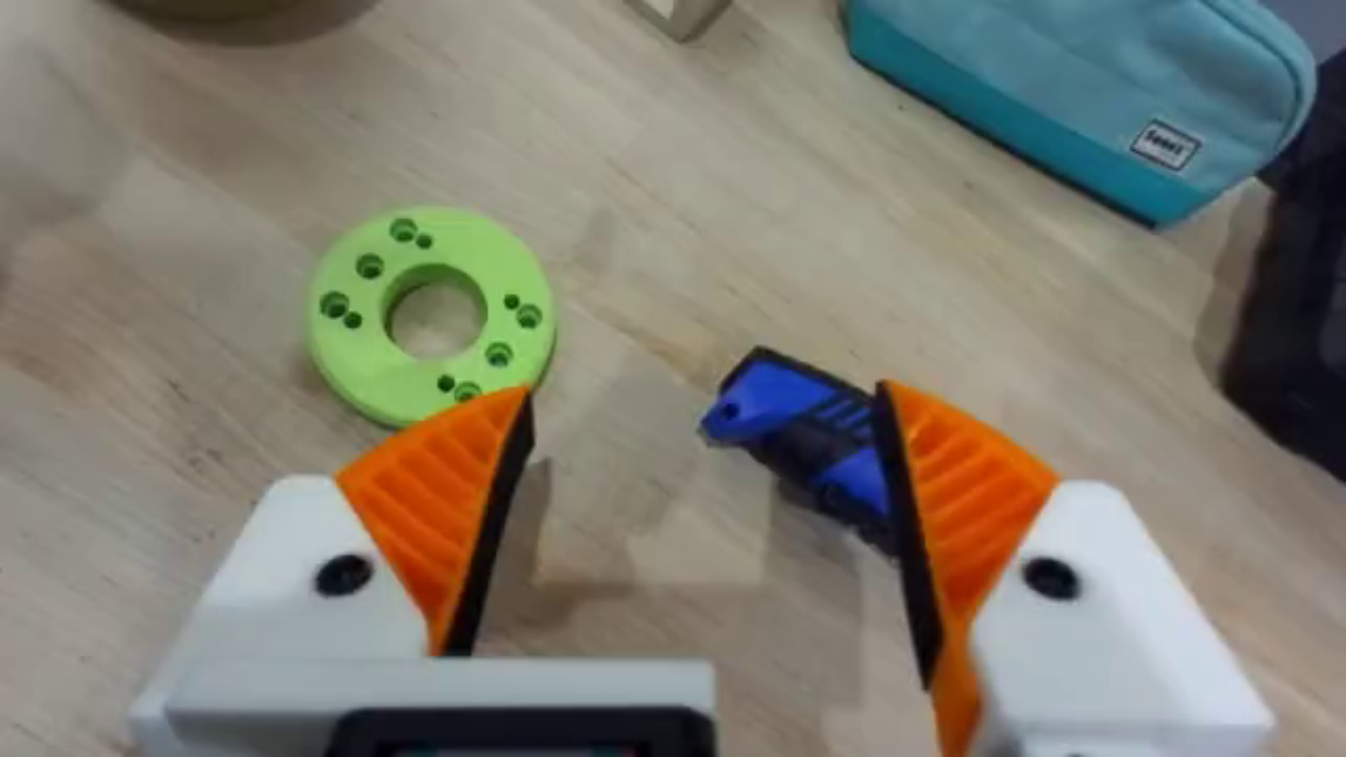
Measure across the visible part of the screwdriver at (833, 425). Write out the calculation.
Actual span ≈ 4.9 cm
Edge pixels: (793, 490), (857, 387)
Span in the image = √((857 − 793)² + (490 − 387)²) = 121 px
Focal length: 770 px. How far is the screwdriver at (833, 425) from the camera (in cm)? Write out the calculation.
Distance from the camera = focal length × actual span ÷ span in the image = 770 × 4.9 ÷ 121 = 31.2 cm
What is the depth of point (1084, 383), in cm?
38.2
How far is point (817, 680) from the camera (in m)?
0.306
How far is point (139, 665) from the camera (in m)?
0.249
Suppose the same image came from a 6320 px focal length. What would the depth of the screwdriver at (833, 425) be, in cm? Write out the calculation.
Distance from the camera = focal length × actual span ÷ span in the image = 6320 × 4.9 ÷ 121 = 255.9 cm
